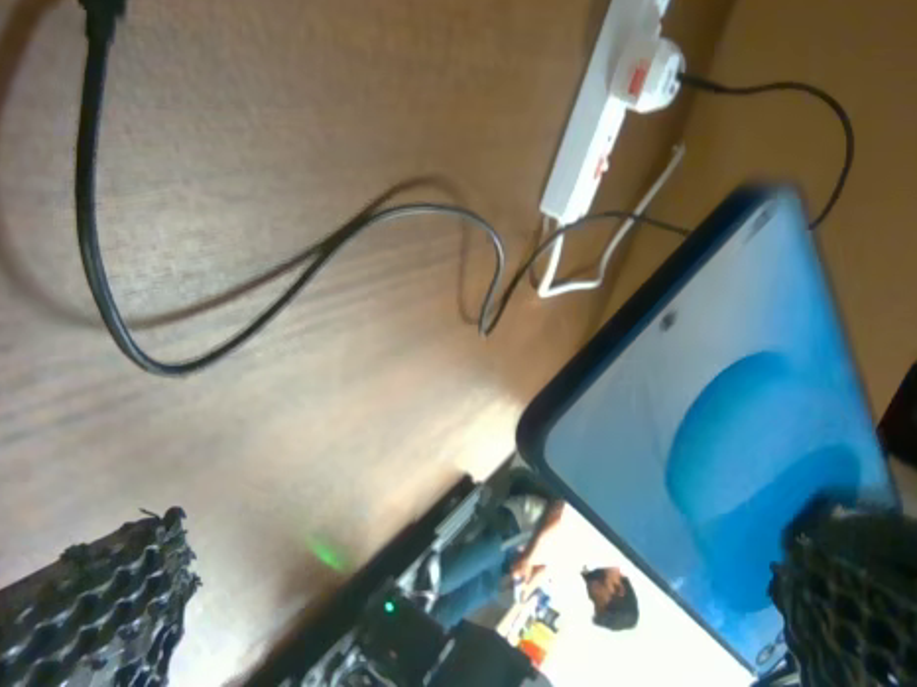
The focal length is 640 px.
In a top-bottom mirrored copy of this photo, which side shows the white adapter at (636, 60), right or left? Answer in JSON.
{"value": "right"}

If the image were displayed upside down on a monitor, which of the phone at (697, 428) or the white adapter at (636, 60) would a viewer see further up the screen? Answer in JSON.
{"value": "the phone"}

